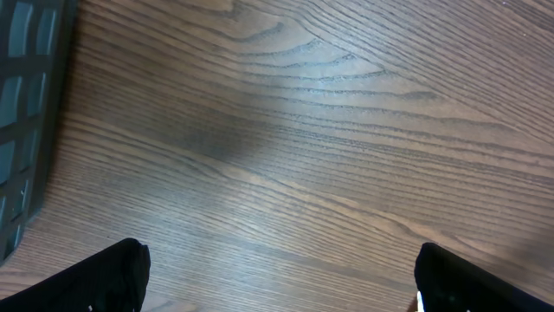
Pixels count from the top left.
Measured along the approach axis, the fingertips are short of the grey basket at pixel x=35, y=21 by 3.5 inches.
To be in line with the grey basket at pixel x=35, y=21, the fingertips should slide 4.9 inches left.
